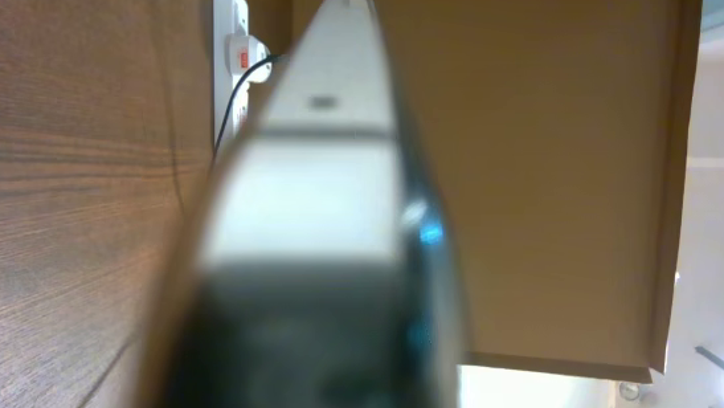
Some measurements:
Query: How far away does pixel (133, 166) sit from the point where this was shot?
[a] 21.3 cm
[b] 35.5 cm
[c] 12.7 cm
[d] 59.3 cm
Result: b
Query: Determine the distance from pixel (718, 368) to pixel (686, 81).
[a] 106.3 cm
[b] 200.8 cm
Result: b
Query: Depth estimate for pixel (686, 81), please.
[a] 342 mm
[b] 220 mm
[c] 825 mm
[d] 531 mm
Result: c
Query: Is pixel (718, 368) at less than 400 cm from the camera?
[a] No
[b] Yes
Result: b
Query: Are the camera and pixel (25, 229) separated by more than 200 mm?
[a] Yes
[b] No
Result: a
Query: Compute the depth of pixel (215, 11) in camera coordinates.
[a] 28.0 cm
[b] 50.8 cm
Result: b
